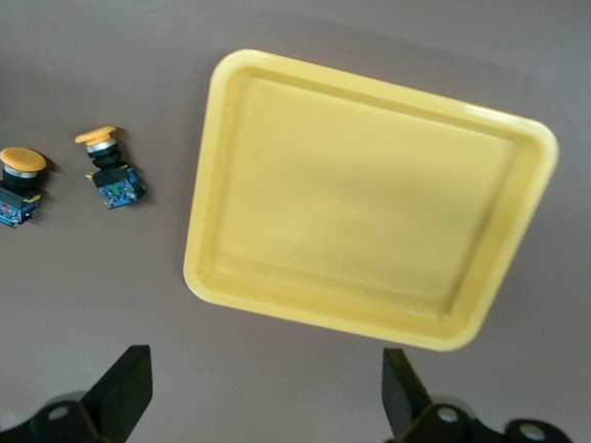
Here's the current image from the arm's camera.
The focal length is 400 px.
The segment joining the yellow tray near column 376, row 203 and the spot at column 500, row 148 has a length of 13.5 cm.
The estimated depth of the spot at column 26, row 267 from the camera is 46.1 cm.
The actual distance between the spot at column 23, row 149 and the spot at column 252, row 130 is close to 23.9 cm.
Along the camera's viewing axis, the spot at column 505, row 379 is 49.2 cm out.
